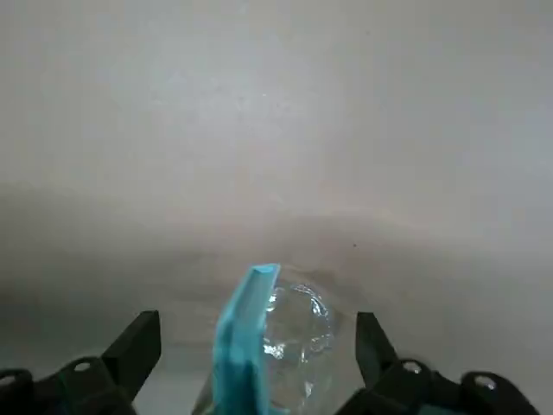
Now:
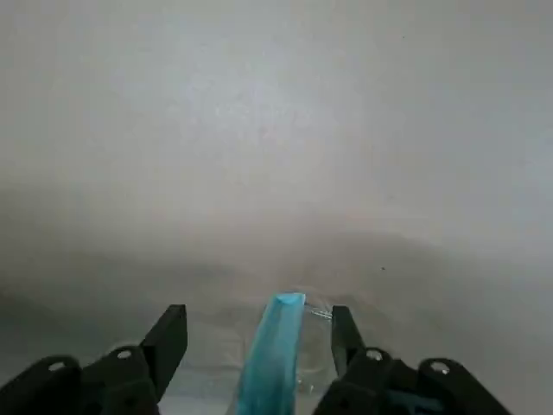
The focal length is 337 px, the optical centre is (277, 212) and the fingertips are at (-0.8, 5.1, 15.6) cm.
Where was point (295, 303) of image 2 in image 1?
[269, 272]
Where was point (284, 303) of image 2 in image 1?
[259, 272]
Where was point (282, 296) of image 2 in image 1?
[258, 267]
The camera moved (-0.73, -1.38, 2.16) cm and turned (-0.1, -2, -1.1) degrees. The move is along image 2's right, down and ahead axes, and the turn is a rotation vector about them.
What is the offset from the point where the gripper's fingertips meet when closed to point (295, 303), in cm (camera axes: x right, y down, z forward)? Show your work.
Match in image 1: (269, 272)
Lens distortion: small
Corrected for the turn = (269, 272) rotated by (0.1, 2, 1.1) degrees = (280, 271)
Parallax in y = 271 − 303 = -32 px
Pixels from centre = 271 − 212 = 59 px
Depth = (focal length × move down − pixels from centre × move ahead) ÷ parallax = (337 × (-1.38) − 59 × 2.16) ÷ (-32) = (-465.06 − 127.44) ÷ (-32) = -592.5 ÷ (-32) = 18.5 cm
Right of the camera = (x − centre x) × depth ÷ focal length = (295 − 277) × 18.5 ÷ 337 = 1.0 cm
Down from the camera = (y − centre y) × depth ÷ focal length = (303 − 212) × 18.5 ÷ 337 = 5.0 cm
From the fingertips = (right, down, depth) − fingertips = (1.0, 5.0, 18.5) − (-0.8, 5.1, 15.6) = (1.8, -0.1, 2.9) cm
Between the fingers? no
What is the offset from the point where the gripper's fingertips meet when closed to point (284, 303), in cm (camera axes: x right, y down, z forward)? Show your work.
Match in image 1: (259, 272)
Lens distortion: small
Corrected for the turn = (259, 272) rotated by (0.1, 2, 1.1) degrees = (270, 271)
Parallax in y = 271 − 303 = -32 px
Pixels from centre = 271 − 212 = 59 px
Depth = (focal length × move down − pixels from centre × move ahead) ÷ parallax = (337 × (-1.38) − 59 × 2.16) ÷ (-32) = (-465.06 − 127.44) ÷ (-32) = -592.5 ÷ (-32) = 18.5 cm
Right of the camera = (x − centre x) × depth ÷ focal length = (284 − 277) × 18.5 ÷ 337 = 0.4 cm
Down from the camera = (y − centre y) × depth ÷ focal length = (303 − 212) × 18.5 ÷ 337 = 5.0 cm
From the fingertips = (right, down, depth) − fingertips = (0.4, 5.0, 18.5) − (-0.8, 5.1, 15.6) = (1.2, -0.1, 2.9) cm
Between the fingers? no
